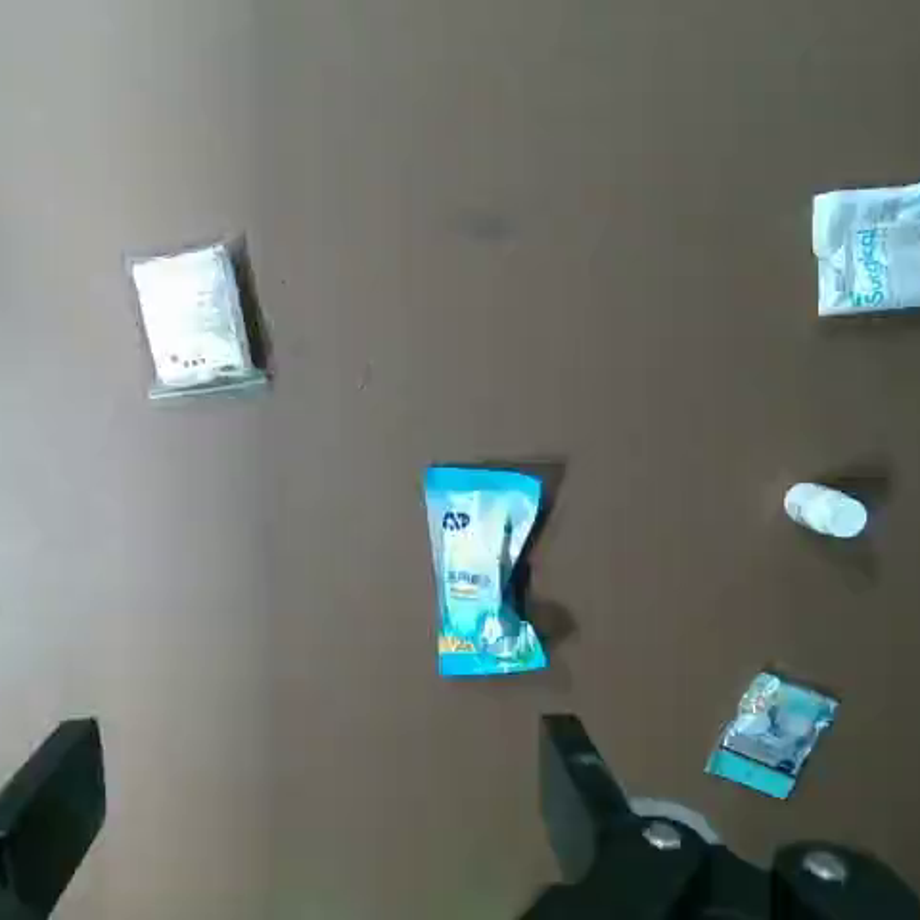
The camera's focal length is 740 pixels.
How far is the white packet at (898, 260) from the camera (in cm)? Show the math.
True size: about 8.7 cm
Edge pixels: (893, 189), (902, 307)
Apparent size = sqrt((902 - 893)^2 + (307 - 189)^2) = 118 px
Depth = focal length * true size / apparent size = 740 * 8.7 / 118 = 54.6 cm
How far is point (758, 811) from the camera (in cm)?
63.2
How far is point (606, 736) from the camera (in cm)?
62.8
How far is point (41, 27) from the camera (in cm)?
55.5
